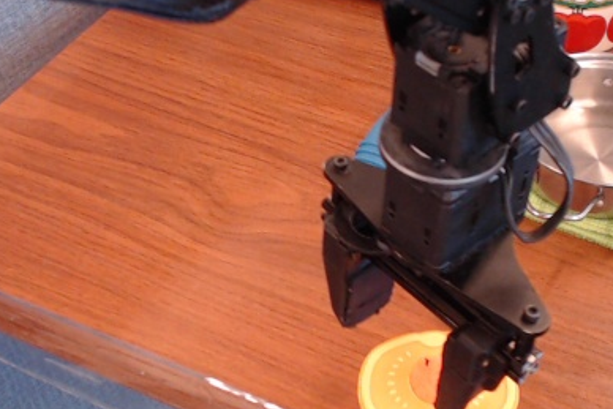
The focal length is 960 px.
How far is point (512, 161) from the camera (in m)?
0.306
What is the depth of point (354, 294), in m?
0.370
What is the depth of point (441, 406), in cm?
35.0
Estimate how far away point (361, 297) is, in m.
0.375
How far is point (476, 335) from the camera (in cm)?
31.6
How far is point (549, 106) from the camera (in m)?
0.287
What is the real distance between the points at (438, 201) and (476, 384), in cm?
7.0
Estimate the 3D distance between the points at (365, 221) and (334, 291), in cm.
3.5
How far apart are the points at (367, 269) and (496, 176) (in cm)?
8.2
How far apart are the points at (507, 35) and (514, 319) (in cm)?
9.9
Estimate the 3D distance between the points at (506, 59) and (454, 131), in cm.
3.1
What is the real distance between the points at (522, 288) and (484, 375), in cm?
3.4
